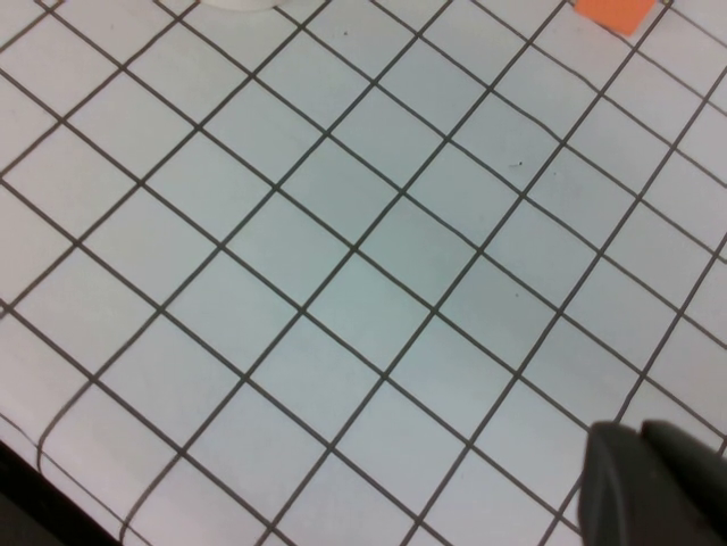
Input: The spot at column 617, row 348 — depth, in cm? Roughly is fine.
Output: 33 cm
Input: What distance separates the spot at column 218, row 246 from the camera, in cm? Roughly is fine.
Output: 32 cm
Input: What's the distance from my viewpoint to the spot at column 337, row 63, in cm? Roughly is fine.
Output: 36 cm
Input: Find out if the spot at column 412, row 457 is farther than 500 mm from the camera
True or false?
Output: false
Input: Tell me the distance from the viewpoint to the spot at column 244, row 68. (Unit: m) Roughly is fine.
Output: 0.35 m
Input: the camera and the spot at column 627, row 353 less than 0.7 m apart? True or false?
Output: true
